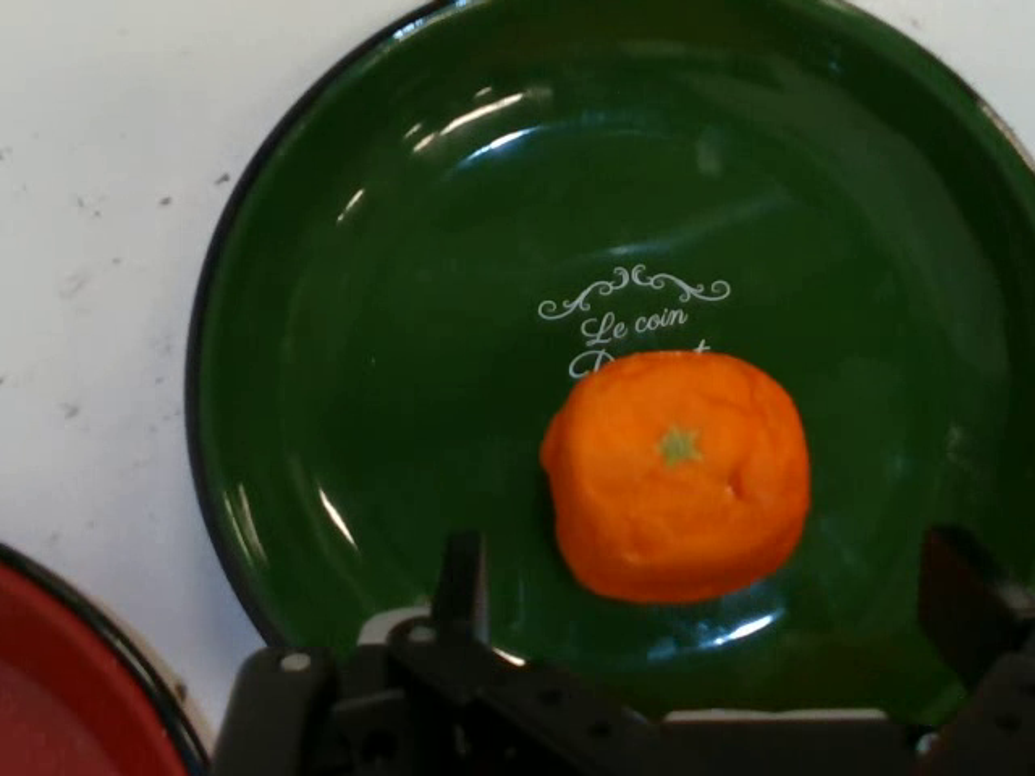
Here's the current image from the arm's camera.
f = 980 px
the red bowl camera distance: 233 millimetres
